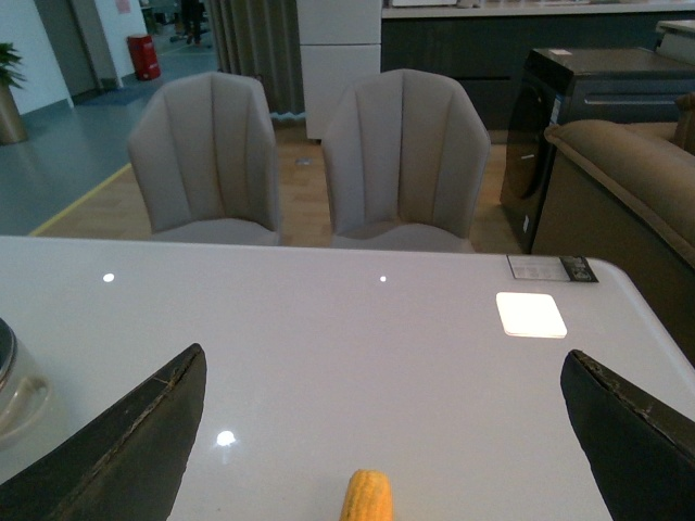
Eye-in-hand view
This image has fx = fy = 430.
Which one, up or down in the camera frame, makes the tool point straight at the corn at (367, 502)?
[1] up
[2] down
=> 2
What is the projected distance from the fingertips to the corn at (367, 502) along the approach direction?
[1] 9.6 inches
[2] 17.5 inches
[3] 5.2 inches
=> 3
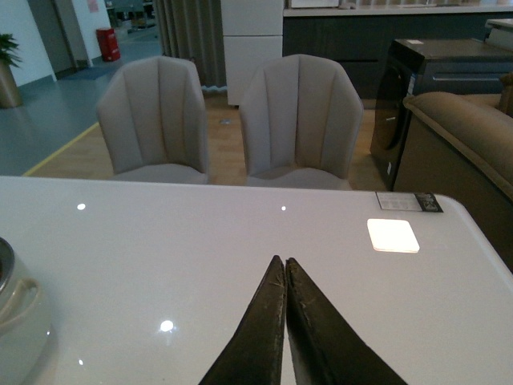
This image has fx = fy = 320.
Which one, up or down in the camera frame, makes the tool point straight at the pot at (24, 301)?
[1] down
[2] up
=> 1
What is the projected distance from the fingertips to the pot at (24, 301) along the approach direction?
[1] 7.4 inches
[2] 5.1 inches
=> 1
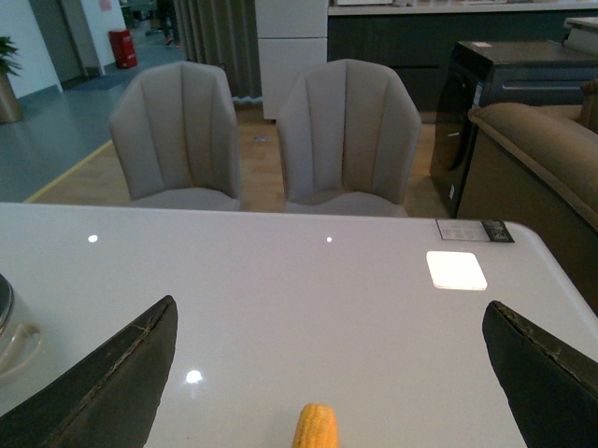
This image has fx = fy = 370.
Which one, up or down in the camera frame, makes the tool point straight at the corn at (316, 431)?
[1] up
[2] down
=> 2
What is the projected distance from the fingertips to the corn at (316, 431) along the approach direction?
[1] 3.0 inches
[2] 1.7 inches
[3] 5.2 inches
=> 3
